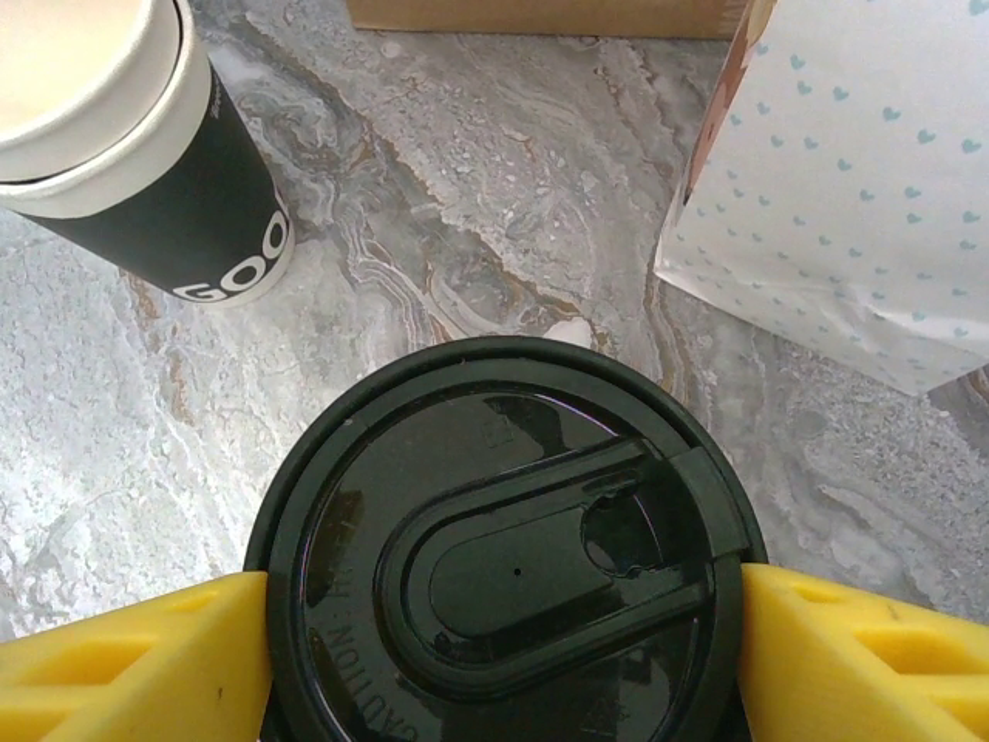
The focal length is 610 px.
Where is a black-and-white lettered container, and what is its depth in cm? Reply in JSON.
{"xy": [176, 201], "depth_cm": 18.9}
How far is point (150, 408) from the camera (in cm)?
25.6
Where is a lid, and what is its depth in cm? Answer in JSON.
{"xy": [502, 540], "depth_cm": 9.3}
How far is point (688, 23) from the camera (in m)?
0.28
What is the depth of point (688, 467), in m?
0.09
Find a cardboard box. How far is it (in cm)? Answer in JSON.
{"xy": [536, 22], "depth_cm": 28.9}
